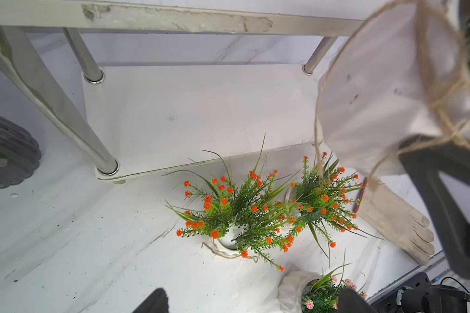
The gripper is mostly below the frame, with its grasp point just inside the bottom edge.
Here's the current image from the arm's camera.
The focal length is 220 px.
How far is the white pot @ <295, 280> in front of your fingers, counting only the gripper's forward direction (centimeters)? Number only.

21.8

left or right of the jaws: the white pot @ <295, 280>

right

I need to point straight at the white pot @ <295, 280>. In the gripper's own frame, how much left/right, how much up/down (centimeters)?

right: 7.1, down: 25.5

